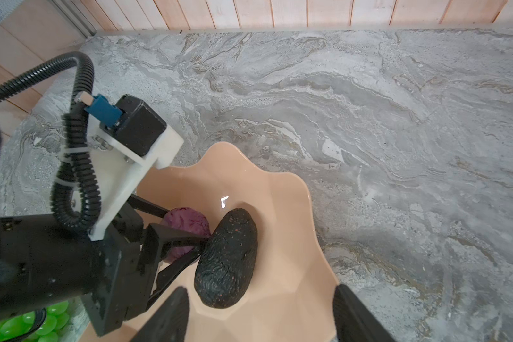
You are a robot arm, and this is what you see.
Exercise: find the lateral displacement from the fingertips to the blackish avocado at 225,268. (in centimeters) 2.9 cm to the left, approximately.
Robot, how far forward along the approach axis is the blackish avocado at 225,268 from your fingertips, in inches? The blackish avocado at 225,268 is 3.1 in ahead.
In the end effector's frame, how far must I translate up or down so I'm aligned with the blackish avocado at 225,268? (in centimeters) It's 7.3 cm down.
